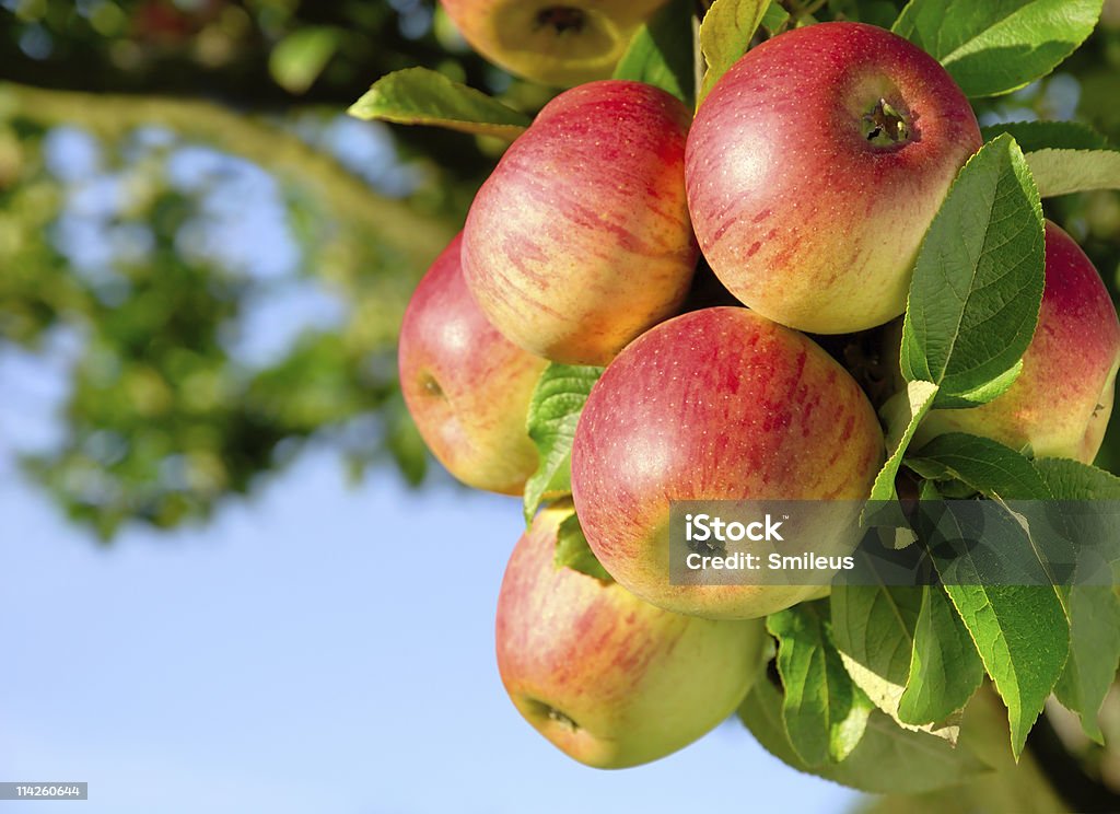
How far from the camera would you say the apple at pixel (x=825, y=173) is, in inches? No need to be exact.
roughly 16 in
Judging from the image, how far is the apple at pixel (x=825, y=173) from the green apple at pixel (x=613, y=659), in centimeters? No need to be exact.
roughly 16 cm
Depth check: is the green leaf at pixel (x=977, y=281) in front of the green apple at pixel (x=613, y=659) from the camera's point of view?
yes
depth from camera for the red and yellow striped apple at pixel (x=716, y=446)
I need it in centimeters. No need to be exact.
roughly 41 cm
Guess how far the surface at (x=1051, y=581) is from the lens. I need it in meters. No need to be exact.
roughly 0.41 m
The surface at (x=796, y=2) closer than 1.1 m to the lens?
yes
